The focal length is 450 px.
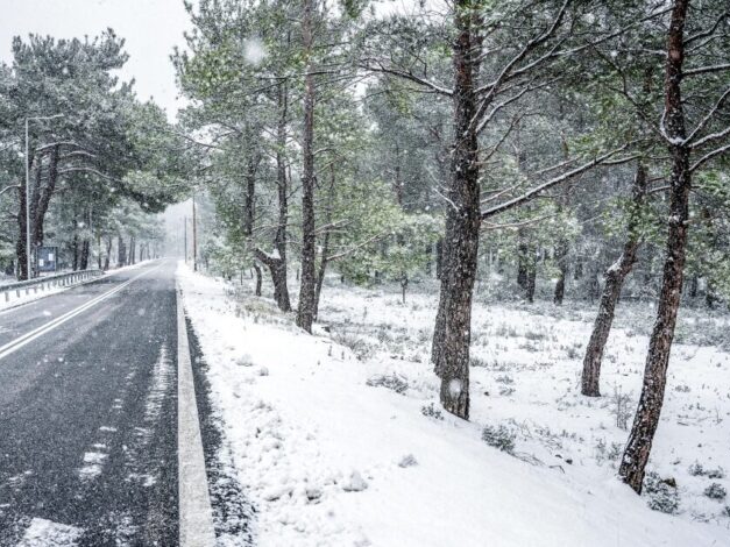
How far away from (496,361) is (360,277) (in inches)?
202

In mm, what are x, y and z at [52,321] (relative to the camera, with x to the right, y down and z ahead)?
(-9008, 1396, 12528)

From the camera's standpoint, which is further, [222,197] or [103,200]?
[103,200]

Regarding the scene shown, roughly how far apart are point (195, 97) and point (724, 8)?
1316 centimetres

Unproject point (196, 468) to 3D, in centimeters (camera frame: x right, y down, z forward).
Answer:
(-148, 171, 387)

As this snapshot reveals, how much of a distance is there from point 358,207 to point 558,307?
15463 millimetres

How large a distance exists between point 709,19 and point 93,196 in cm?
3118

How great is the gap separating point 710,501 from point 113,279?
115 ft

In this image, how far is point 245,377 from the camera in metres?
6.61

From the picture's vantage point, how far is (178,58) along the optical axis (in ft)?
47.9

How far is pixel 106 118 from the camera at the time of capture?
20.8 meters

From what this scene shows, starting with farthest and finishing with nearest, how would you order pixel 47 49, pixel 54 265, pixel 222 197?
pixel 54 265 → pixel 47 49 → pixel 222 197

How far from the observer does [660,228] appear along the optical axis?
243 inches

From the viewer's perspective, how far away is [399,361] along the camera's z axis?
1156cm

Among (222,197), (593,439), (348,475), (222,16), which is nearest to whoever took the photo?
(348,475)

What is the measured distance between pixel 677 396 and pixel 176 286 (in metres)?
24.1

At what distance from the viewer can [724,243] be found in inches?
380

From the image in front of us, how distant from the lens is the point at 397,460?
4268mm

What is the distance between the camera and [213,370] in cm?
727

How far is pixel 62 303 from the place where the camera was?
57.4 ft

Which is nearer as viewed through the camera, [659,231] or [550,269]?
[659,231]

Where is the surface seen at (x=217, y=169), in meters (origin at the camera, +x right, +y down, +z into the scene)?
(-5.64, -3.96, 16.86)

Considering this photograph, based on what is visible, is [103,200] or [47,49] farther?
[103,200]
